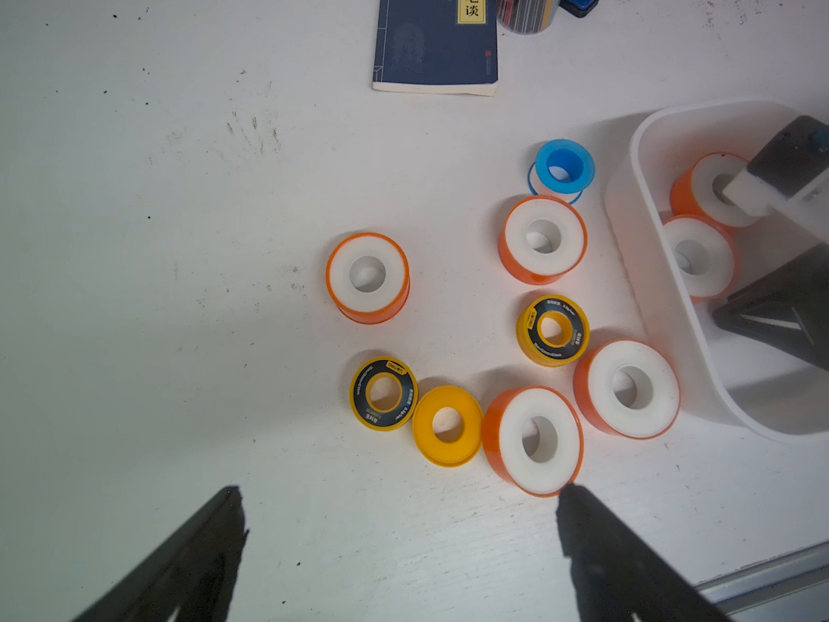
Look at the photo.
- In a y-up frame laid over the photo, is the y component of the offset vector from the outermost orange roll located at (540, 465) toward the orange-rimmed roll located at (368, 277) negative or positive?
- Positive
- The arm nudges the outermost orange roll located at (540, 465) directly toward the orange-rimmed roll located at (368, 277). In which image direction does the outermost orange roll located at (540, 465) move, left or right?
- Left
- Suppose the robot is aiming for the orange-rimmed roll located at (368, 277) but is positioned above the outermost orange roll located at (540, 465) by mistake. To fix this, should it move left or right?
- Left
- Is a small rightward camera yaw a good way to centre the shallow white plastic storage box located at (747, 385)?
- Yes
